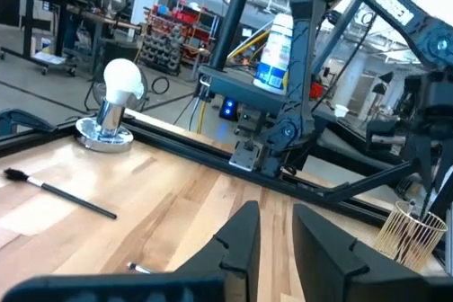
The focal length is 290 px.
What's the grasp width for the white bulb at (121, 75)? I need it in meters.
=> I'd say 0.058 m.
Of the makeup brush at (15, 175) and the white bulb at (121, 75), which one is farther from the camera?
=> Looks like the white bulb.
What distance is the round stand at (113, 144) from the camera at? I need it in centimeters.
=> The depth is 50.3 cm.
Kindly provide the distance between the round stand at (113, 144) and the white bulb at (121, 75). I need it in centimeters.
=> It's about 11.8 cm.
